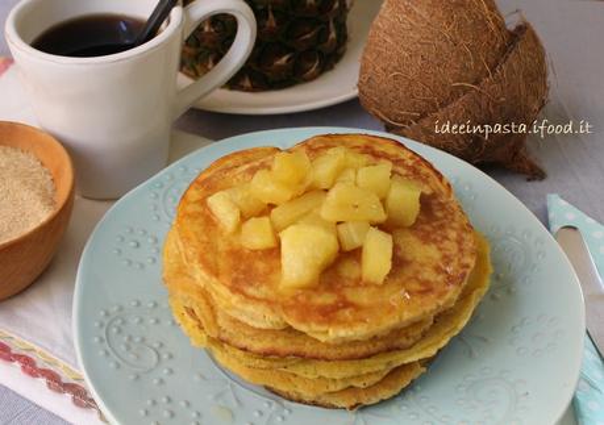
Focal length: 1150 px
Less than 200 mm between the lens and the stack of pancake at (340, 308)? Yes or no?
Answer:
No
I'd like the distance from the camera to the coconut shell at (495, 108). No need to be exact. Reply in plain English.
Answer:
It's 601 mm away.
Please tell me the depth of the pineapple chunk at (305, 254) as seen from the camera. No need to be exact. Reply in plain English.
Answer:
About 457 mm.
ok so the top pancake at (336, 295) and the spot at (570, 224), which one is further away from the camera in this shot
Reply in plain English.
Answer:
The spot at (570, 224).
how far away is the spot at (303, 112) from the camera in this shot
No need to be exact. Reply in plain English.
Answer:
Roughly 674 mm.
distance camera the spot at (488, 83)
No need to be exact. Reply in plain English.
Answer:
Maybe 593 mm.
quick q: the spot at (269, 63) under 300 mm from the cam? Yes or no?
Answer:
No
